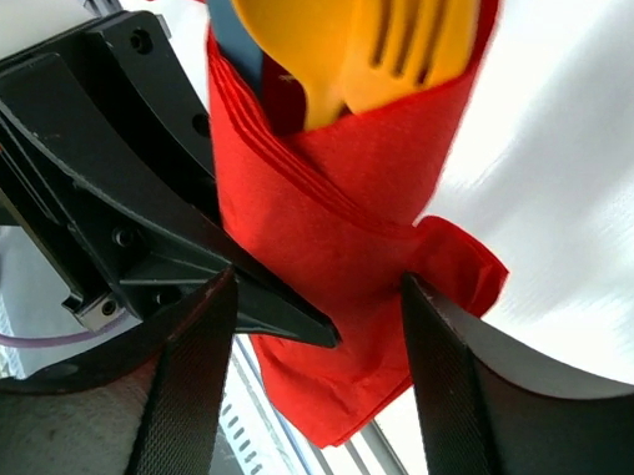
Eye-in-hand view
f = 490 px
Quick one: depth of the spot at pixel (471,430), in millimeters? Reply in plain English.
In camera coordinates, the spot at pixel (471,430) has a depth of 80 mm.
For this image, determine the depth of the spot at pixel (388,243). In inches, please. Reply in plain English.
The depth of the spot at pixel (388,243) is 4.7 in.
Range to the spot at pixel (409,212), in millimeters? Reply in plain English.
From the viewpoint of this photo, the spot at pixel (409,212) is 116 mm away.
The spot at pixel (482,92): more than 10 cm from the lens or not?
Yes.
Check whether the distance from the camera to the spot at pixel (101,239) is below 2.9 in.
No.
